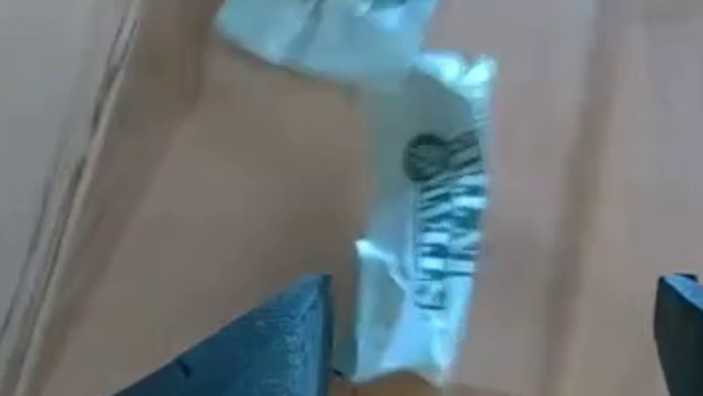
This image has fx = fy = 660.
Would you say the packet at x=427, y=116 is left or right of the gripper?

Easy: left.

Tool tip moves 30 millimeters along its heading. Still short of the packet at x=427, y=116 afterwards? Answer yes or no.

No.

